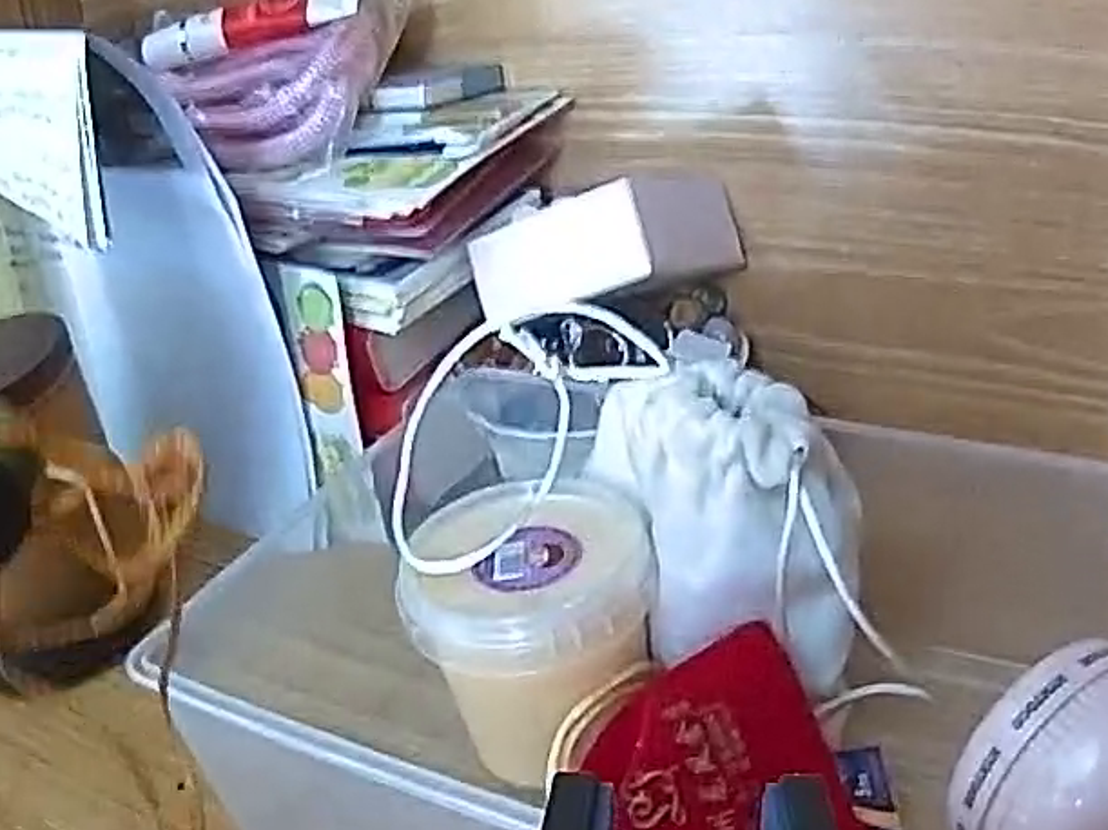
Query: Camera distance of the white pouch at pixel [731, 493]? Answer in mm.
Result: around 270 millimeters
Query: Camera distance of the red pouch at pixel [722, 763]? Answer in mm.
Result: around 260 millimeters
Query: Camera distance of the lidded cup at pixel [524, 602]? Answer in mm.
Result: around 275 millimeters
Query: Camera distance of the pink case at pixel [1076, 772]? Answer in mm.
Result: around 220 millimeters
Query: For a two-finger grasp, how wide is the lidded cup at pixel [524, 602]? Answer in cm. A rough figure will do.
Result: around 6 centimeters
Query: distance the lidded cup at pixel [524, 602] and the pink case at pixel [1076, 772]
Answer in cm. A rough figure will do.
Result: around 14 centimeters
